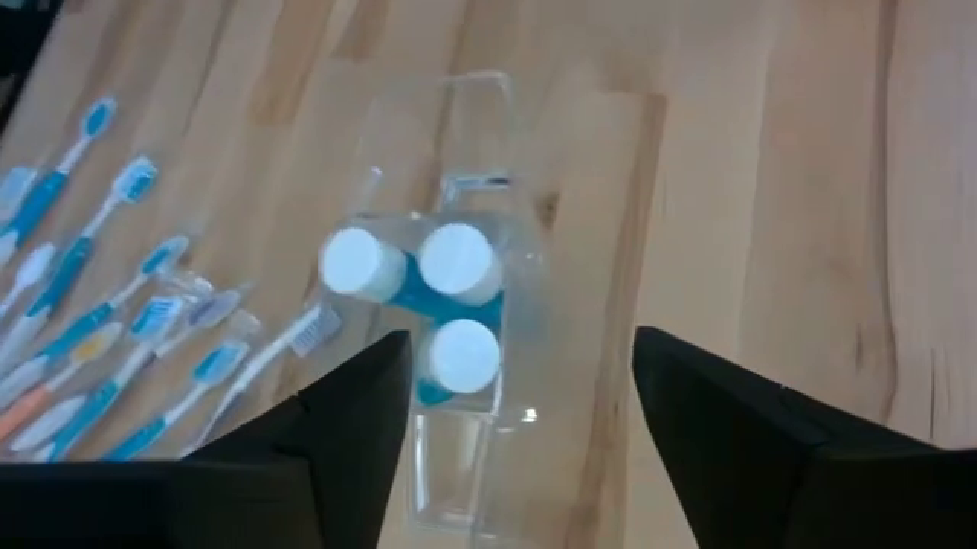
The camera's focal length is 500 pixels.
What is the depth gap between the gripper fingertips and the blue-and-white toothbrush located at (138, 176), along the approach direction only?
approx. 23.7 cm
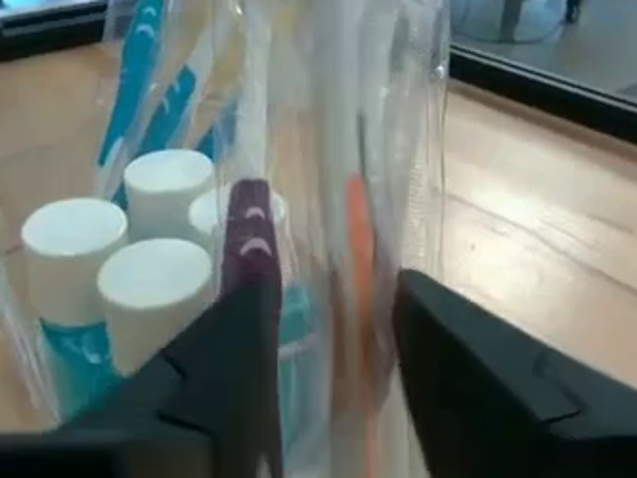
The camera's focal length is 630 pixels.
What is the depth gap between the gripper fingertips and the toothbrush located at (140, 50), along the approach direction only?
approx. 9.5 cm
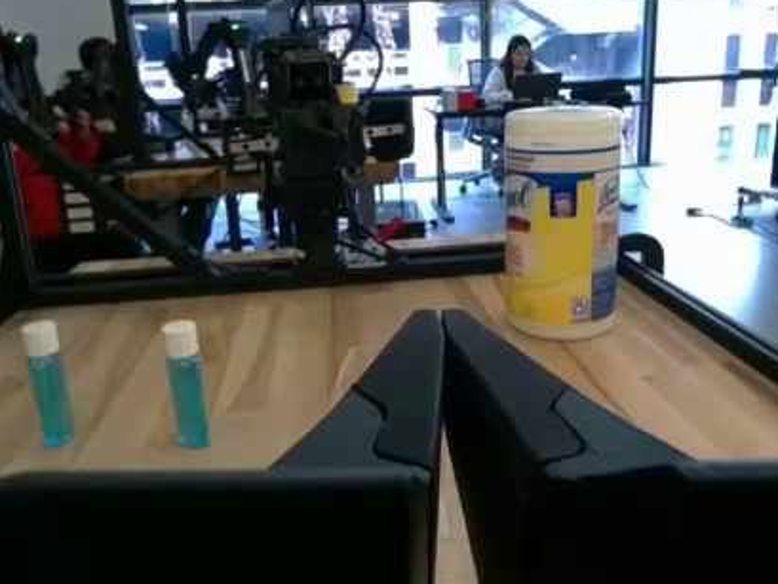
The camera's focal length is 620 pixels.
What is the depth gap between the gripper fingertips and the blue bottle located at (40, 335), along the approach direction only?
approx. 28.9 cm
